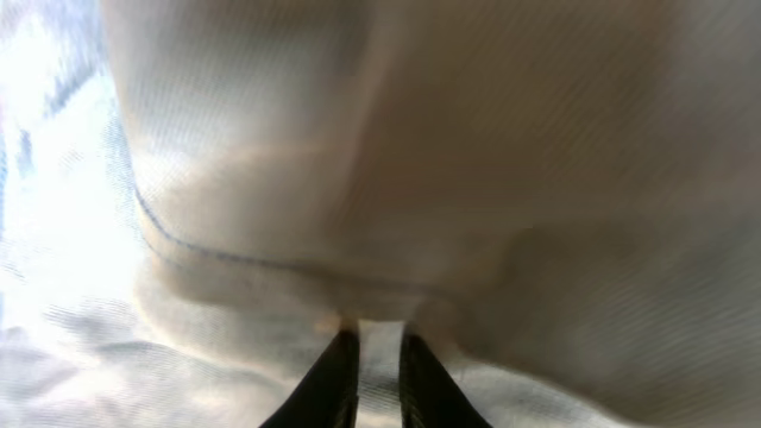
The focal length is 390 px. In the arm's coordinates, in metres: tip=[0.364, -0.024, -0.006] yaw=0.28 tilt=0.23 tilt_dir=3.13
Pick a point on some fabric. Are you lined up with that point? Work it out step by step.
Fabric: at (476, 143)
Going straight down, the gripper lands at: (379, 351)
Gap right in the picture ≈ 0.018 m
Gap up in the picture ≈ 0.053 m
Picture right, in the arm's axes = (cos(yaw), sin(yaw)) = (cos(0.28), sin(0.28)) = (0.961, 0.276)
Picture up, in the arm's axes = (-sin(yaw), cos(yaw)) = (-0.276, 0.961)
Move = gap right × picture right + gap up × picture up = 0.018 × (0.961, 0.276) + 0.053 × (-0.276, 0.961) = (0.003, 0.056) m
Goal = tip + move = (0.364, -0.024) + (0.003, 0.056) = (0.367, 0.032) m
Distance to move = √(0.003² + 0.056²) = 0.056 m
Lined up (within 0.02 m)? 0.056 ≥ 0.02, so no
